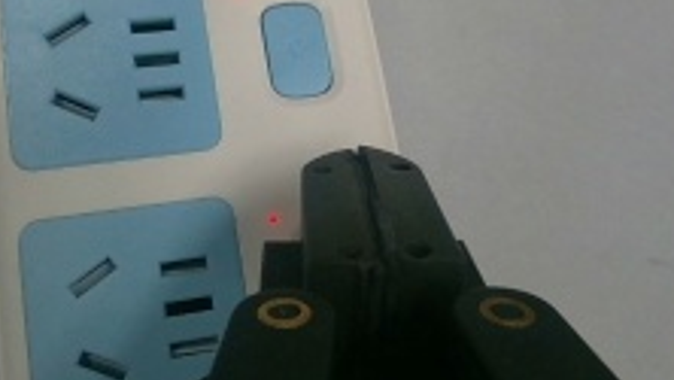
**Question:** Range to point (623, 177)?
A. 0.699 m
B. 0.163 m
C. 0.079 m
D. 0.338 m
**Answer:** B

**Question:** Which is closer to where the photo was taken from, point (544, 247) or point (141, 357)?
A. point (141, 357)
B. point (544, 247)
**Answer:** A

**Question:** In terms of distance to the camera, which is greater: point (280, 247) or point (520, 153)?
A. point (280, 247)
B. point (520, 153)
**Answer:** B

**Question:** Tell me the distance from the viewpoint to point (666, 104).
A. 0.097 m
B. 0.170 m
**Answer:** B

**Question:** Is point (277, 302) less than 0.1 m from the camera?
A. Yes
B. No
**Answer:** A

